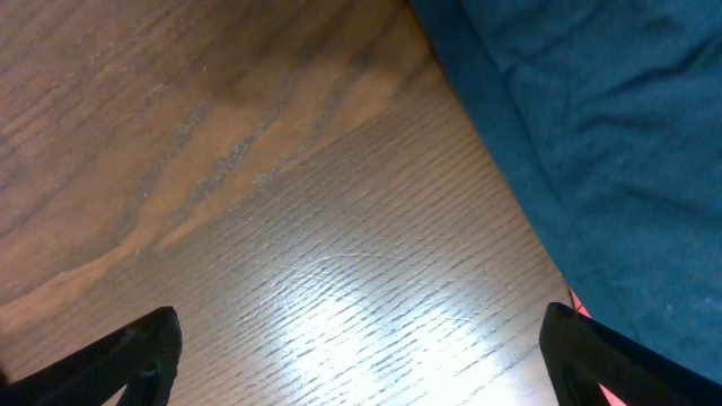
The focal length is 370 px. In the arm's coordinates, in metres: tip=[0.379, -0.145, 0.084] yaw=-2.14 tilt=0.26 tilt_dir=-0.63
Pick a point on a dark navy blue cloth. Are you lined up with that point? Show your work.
Dark navy blue cloth: at (584, 78)
Where the gripper would land: (355, 240)
Offset right in the image ~ 0.101 m
Offset up in the image ~ 0.078 m
Image right, in the arm's axes = (cos(yaw), sin(yaw)) = (cos(-2.14), sin(-2.14)) = (-0.539, -0.842)
Image up, in the arm's axes = (-sin(yaw), cos(yaw)) = (0.842, -0.539)
Move = offset right * image right + offset up * image up = 0.101 * (-0.539, -0.842) + 0.078 * (0.842, -0.539) = (0.011, -0.127) m
Goal = tip + move = (0.379, -0.145) + (0.011, -0.127) = (0.390, -0.272) m
Length of the move = sqrt(0.011**2 + (-0.127)**2) = 0.127 m
Lined up (within 0.02 m)? 0.127 >= 0.02, so no
